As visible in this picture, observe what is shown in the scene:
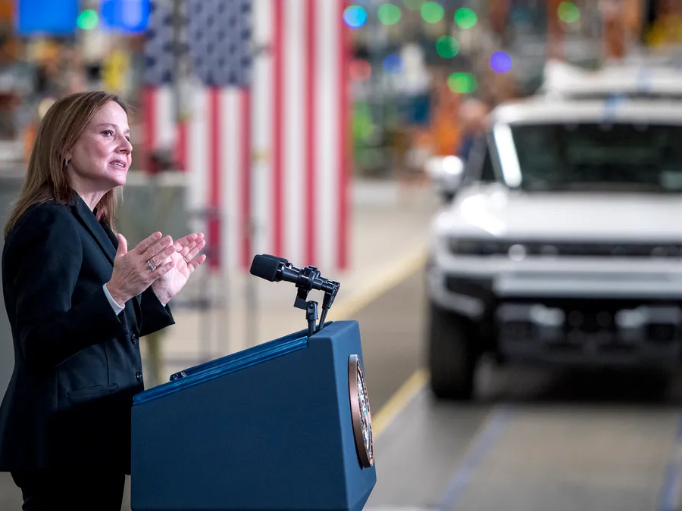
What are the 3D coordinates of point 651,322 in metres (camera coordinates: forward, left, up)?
(17.93, -1.72, -0.37)

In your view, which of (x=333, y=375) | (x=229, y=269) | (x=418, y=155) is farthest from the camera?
(x=418, y=155)

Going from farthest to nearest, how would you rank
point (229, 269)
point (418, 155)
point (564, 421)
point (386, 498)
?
1. point (418, 155)
2. point (229, 269)
3. point (564, 421)
4. point (386, 498)

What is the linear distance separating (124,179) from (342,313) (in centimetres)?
2083

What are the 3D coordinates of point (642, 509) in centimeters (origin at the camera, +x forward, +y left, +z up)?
(1415, -132, -111)

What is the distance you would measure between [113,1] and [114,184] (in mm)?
24039

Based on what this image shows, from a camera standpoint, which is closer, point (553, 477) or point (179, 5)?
point (553, 477)

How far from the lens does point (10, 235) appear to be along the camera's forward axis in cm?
647

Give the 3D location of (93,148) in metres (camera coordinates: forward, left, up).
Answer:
(6.52, 0.50, 0.21)

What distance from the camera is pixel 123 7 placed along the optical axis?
99.3 ft

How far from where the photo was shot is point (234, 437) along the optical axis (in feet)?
20.5

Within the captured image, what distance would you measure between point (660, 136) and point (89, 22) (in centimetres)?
3406

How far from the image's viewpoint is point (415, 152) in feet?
187

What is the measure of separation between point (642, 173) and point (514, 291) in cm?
230

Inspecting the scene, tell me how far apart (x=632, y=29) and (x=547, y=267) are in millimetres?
47275

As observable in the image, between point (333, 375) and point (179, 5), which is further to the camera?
point (179, 5)

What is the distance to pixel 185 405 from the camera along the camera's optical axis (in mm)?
6266

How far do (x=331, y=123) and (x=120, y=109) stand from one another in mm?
25717

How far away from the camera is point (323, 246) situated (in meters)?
32.8

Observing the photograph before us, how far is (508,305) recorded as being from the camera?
18.1 meters

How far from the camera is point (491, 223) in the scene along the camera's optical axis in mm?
18358

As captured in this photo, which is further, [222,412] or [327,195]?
[327,195]

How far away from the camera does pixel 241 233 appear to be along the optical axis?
31065mm
